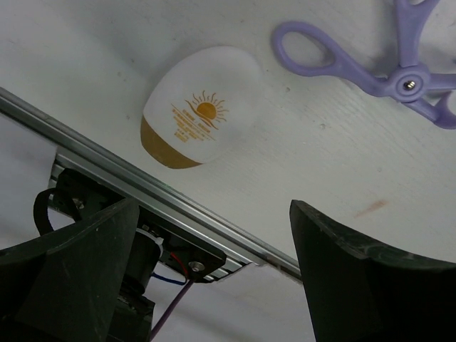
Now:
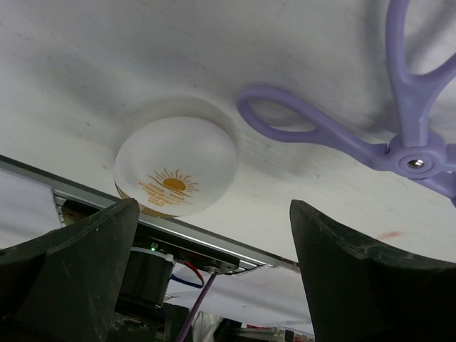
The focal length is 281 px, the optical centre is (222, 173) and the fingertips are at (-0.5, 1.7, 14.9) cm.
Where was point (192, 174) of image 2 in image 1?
[226, 99]
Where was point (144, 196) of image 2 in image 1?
[171, 128]
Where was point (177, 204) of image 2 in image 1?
[201, 138]
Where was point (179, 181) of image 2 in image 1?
[212, 106]
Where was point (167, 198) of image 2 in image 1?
[194, 130]
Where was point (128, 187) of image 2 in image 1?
[158, 119]
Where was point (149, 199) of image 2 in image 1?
[176, 132]
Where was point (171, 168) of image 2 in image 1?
[209, 91]
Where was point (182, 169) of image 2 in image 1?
[218, 93]
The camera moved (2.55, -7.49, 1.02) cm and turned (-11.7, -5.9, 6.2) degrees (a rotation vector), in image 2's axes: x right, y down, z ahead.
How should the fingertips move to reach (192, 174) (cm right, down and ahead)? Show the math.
Same point in image 1: (226, 99)
Lens distortion: small
Corrected for the turn = (226, 99) rotated by (11.7, 5.9, -6.2) degrees = (245, 31)
Shift in y = 31 - 174 = -143 px
Pixels from centre = 31 - 173 = -142 px
Depth = (focal length * move down - pixels from centre * move ahead) / shift = (281 * (-7.49) - (-142) * 1.02) / (-143) = (-2104.69 - (-144.84)) / (-143) = -1959.85 / (-143) = 13.7 cm
Right of the camera = (x - centre x) * depth / focal length = (192 - 222) * 13.7 / 281 = -1.5 cm
Down from the camera = (y - centre y) * depth / focal length = (174 - 173) * 13.7 / 281 = 0.0 cm
Offset = (right, down, depth) - fingertips = (-1.5, 0.0, 13.7) - (-0.5, 1.7, 14.9) = (-1.0, -1.7, -1.2) cm
Is that point where the fingertips would close? no
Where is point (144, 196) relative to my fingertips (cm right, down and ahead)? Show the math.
Same point in image 1: (171, 128)
Lens distortion: small
Corrected for the turn = (171, 128) rotated by (11.7, 5.9, -6.2) degrees = (191, 72)
Shift in y = 72 - 196 = -124 px
Pixels from centre = 72 - 173 = -101 px
Depth = (focal length * move down - pixels from centre * move ahead) / shift = (281 * (-7.49) - (-101) * 1.02) / (-124) = (-2104.69 - (-103.02)) / (-124) = -2001.67 / (-124) = 16.1 cm
Right of the camera = (x - centre x) * depth / focal length = (144 - 222) * 16.1 / 281 = -4.5 cm
Down from the camera = (y - centre y) * depth / focal length = (196 - 173) * 16.1 / 281 = 1.3 cm
Offset = (right, down, depth) - fingertips = (-4.5, 1.3, 16.1) - (-0.5, 1.7, 14.9) = (-4.0, -0.4, 1.2) cm
Is that point where the fingertips would close? maybe
